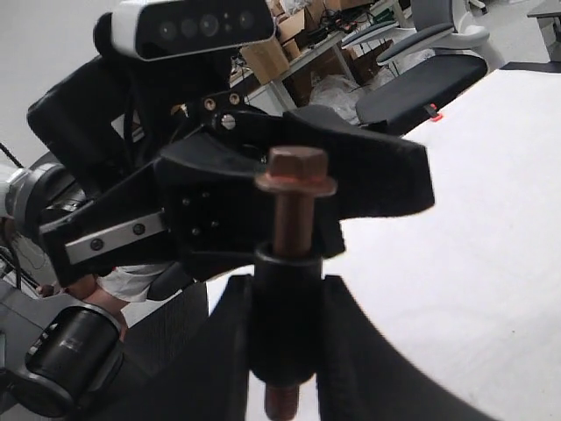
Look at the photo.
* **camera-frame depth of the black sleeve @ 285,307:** 4.1 inches
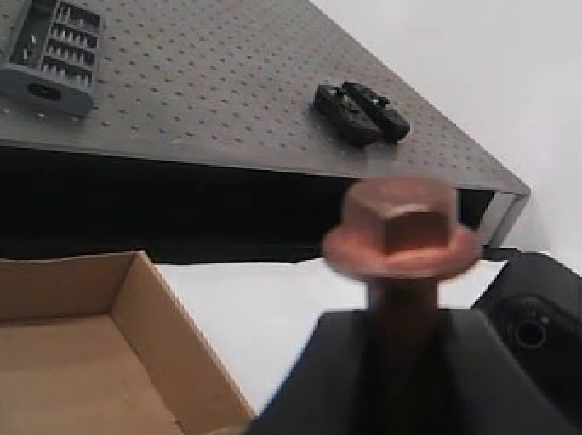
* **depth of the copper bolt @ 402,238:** 3.7 inches
